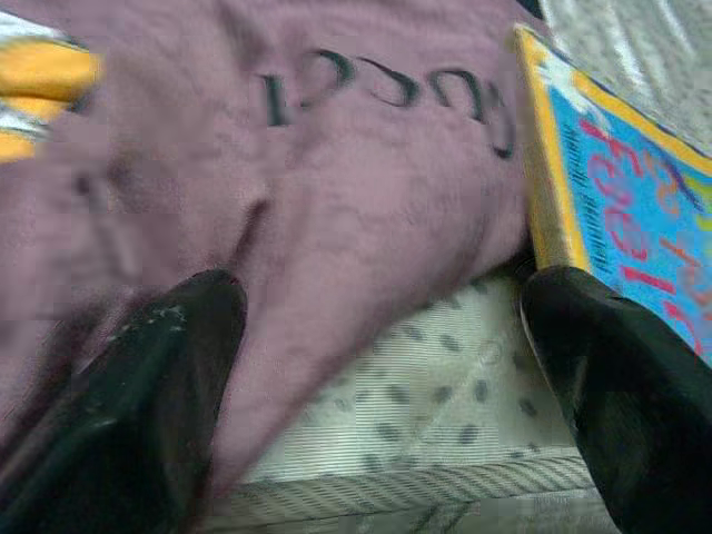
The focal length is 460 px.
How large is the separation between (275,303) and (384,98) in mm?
77

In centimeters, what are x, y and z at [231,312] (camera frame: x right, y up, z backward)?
(-2.5, -0.9, -9.0)

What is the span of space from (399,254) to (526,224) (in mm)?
65

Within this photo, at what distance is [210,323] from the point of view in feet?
0.26

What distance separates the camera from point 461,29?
0.18 meters

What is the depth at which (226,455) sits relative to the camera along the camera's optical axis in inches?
3.43

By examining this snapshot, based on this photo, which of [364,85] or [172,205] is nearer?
[172,205]

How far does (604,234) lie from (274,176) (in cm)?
11.7

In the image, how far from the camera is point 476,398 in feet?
0.48

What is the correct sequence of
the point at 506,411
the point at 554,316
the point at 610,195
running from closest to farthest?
1. the point at 554,316
2. the point at 506,411
3. the point at 610,195

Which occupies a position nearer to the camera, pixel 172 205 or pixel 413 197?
pixel 172 205

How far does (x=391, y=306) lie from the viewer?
121 mm

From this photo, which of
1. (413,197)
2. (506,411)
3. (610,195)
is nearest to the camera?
(413,197)

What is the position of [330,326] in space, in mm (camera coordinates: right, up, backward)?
(-7, -14, -107)

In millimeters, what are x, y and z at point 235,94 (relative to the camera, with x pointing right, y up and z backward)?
(-35, 50, -128)

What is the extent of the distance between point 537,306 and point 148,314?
76 millimetres

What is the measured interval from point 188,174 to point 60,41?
5.7 centimetres

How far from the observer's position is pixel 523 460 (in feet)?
0.46

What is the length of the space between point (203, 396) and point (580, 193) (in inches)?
5.71

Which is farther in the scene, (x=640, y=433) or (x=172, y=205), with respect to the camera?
(x=172, y=205)

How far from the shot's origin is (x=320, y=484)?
4.63 inches

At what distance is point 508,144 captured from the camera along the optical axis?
0.16 meters

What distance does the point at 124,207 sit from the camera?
0.09 metres
